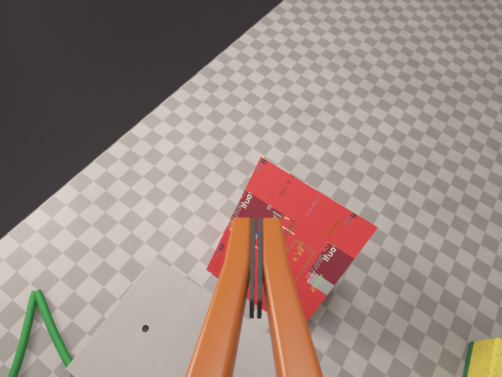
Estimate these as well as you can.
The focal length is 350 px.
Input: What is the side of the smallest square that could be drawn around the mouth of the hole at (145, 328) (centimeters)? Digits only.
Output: 0.5
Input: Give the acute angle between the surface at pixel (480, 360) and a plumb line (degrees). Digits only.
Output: 0
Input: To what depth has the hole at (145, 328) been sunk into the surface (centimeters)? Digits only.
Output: 0.7
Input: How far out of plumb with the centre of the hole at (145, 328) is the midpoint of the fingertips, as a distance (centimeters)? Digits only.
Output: 6.8
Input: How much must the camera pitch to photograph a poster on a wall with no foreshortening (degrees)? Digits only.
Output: 61
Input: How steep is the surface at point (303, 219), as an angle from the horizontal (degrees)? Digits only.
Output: 56
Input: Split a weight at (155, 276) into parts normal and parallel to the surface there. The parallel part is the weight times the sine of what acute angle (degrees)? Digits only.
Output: 0
